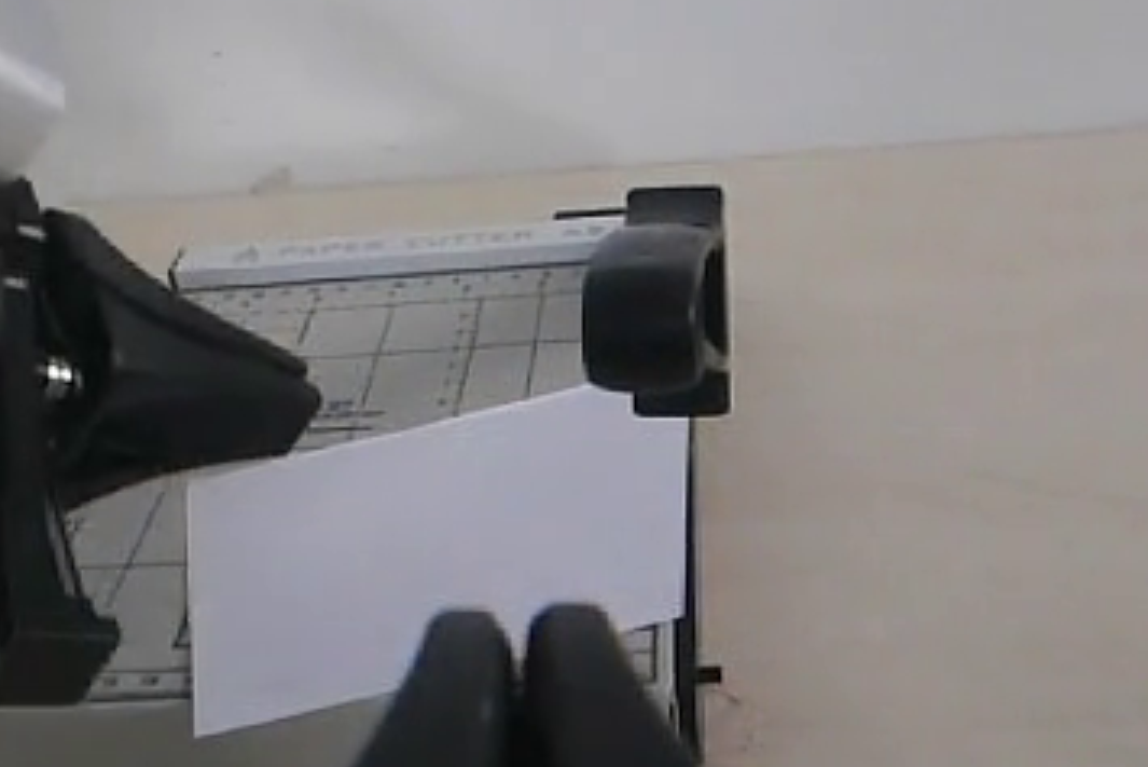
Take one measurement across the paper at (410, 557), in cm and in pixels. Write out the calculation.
Real size ≈ 13.0 cm
Edges: (190, 609), (684, 494)
Size in pixels = sqrt((684 - 190)^2 + (609 - 494)^2) = 507 px
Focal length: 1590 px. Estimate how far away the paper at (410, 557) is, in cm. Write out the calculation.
Depth = focal length * real size / size in pixels = 1590 * 13.0 / 507 = 40.8 cm
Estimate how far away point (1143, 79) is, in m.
0.653
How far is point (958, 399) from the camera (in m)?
0.510
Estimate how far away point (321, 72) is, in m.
0.695
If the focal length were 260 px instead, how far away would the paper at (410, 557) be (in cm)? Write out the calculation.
Depth = focal length * real size / size in pixels = 260 * 13.0 / 507 = 6.7 cm
